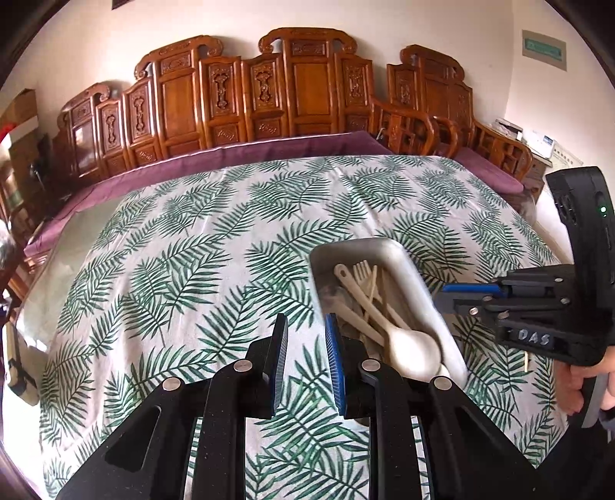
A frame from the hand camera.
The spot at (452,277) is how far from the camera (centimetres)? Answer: Approximately 31.3 centimetres.
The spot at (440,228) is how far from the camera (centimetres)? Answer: Approximately 39.6 centimetres.
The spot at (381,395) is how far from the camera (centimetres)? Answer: Approximately 6.7 centimetres.
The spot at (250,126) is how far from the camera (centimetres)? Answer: Approximately 104.4 centimetres.
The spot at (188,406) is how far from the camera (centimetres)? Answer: Approximately 6.6 centimetres.
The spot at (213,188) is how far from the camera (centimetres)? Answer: Approximately 49.9 centimetres.
